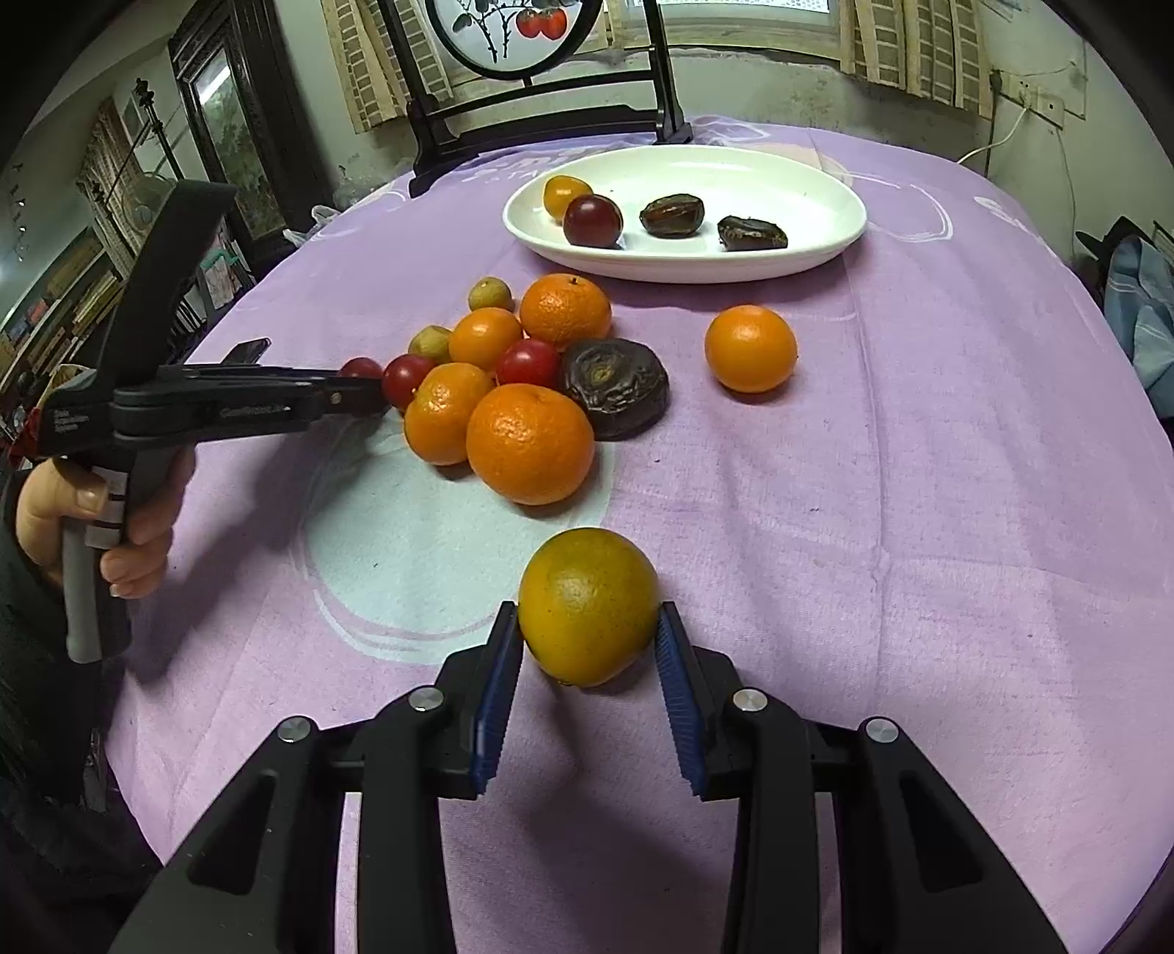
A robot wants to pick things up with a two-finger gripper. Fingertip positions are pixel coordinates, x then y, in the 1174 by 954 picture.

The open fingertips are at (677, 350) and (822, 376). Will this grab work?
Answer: Yes

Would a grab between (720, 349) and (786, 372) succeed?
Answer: No

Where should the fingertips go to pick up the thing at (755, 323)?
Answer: [[688, 365], [806, 362]]

